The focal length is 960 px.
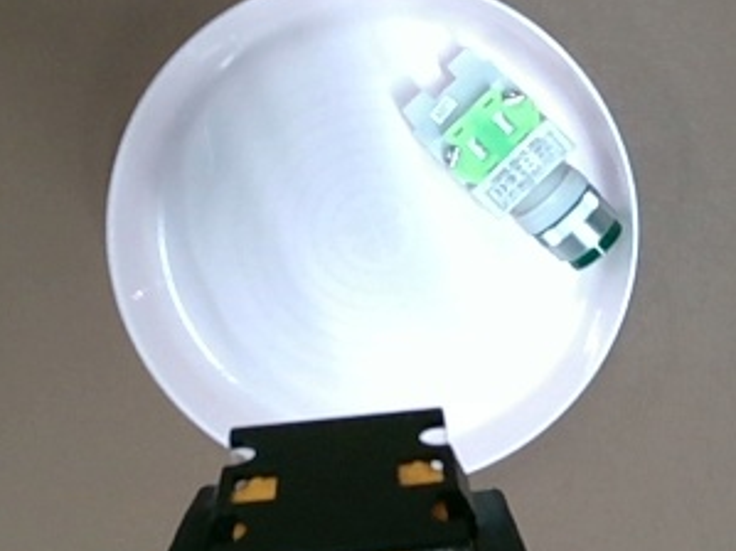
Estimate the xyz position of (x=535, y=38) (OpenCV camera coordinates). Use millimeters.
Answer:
(56, -80, 311)

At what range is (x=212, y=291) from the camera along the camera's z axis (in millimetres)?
351

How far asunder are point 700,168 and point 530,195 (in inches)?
2.80

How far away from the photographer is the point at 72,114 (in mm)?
341

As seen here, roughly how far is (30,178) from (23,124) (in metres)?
0.020

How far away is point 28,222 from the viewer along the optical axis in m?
0.351

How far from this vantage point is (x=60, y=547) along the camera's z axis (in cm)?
38.1

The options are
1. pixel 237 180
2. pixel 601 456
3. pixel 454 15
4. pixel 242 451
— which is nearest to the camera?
pixel 242 451

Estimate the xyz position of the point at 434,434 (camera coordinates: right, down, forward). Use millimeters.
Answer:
(11, 26, 159)

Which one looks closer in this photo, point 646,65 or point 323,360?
point 646,65

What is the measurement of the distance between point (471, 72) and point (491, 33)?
0.056 ft

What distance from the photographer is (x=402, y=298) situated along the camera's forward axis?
0.349 metres

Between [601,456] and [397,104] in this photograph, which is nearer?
[397,104]

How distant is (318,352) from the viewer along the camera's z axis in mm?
355

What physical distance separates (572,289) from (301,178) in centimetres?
10.5

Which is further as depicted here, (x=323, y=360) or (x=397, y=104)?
(x=323, y=360)

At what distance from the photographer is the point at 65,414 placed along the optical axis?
0.368 metres

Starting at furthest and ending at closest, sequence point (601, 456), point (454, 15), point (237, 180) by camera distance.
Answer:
point (601, 456) > point (237, 180) > point (454, 15)

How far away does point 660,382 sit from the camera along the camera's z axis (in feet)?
1.171

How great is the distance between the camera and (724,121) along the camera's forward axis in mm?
333

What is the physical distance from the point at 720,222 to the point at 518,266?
76 millimetres

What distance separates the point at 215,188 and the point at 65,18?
0.079 metres

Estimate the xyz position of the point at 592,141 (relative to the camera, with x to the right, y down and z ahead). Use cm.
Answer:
(7.7, -4.6, 32.3)
